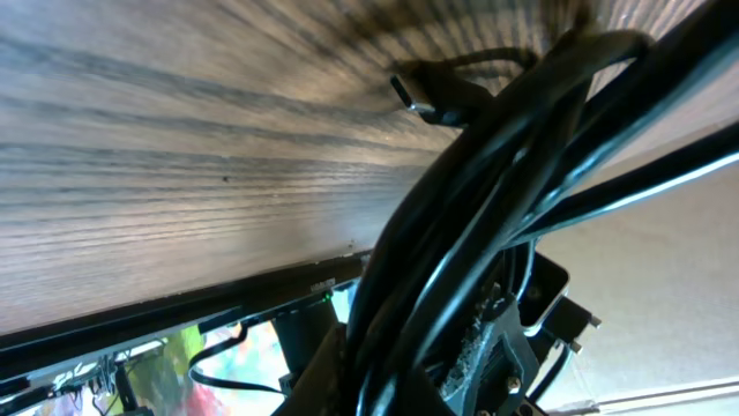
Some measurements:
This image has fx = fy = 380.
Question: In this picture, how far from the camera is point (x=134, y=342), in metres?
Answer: The range from the camera to point (x=134, y=342) is 0.220 m.

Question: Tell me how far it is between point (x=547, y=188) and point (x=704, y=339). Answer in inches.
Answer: The Euclidean distance from point (x=547, y=188) to point (x=704, y=339) measures 34.2 in.

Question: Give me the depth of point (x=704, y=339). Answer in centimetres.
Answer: Point (x=704, y=339) is at a depth of 67.5 cm.

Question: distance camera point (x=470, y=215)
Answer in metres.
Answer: Point (x=470, y=215) appears at a camera distance of 0.068 m.

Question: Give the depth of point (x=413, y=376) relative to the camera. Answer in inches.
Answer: Measured from the camera, point (x=413, y=376) is 2.6 in away.

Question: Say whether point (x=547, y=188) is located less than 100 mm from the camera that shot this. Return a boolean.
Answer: true

